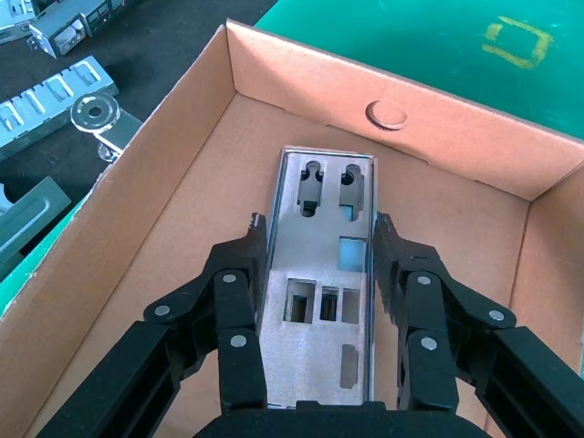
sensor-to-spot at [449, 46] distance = 25.6cm
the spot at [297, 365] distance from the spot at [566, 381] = 9.3cm
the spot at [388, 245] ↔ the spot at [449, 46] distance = 17.8cm
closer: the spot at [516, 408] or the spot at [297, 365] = the spot at [516, 408]
